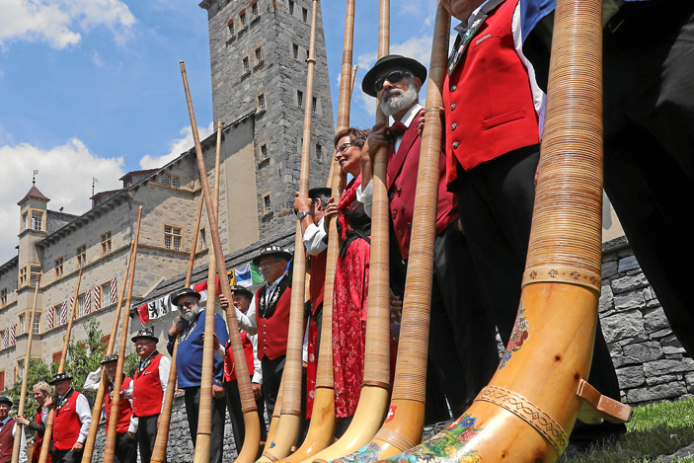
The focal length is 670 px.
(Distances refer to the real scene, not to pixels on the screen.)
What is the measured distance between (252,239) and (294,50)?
33.2 ft

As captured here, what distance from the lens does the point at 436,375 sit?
4198 millimetres

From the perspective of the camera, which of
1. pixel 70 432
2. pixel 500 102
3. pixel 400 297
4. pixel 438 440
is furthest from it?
pixel 70 432

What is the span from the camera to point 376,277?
111 inches

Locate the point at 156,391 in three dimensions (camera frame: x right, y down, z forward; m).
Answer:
(-2.38, 2.00, 8.15)

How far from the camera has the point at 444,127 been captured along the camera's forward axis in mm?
2943

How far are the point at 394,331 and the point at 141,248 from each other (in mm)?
28917

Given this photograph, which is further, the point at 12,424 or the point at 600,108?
the point at 12,424

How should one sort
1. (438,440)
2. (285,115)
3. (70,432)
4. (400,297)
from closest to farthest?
(438,440) < (400,297) < (70,432) < (285,115)

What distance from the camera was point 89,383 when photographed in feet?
32.8

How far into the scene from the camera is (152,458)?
6086 millimetres

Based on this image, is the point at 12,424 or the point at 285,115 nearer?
the point at 12,424

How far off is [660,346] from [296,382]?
364cm

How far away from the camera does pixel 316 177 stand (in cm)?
3613

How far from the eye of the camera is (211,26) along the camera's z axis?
3800 centimetres

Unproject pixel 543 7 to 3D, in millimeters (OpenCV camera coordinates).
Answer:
(550, -629, 1978)

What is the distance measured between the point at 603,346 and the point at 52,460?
30.0 feet

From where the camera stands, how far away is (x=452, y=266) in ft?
10.5

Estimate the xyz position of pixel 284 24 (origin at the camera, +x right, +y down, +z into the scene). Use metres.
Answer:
(-3.19, -10.49, 34.55)

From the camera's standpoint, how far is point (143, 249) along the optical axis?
31.0 meters

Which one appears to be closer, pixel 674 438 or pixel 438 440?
pixel 438 440

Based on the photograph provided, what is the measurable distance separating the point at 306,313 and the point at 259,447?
41.4 inches

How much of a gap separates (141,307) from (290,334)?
19013mm
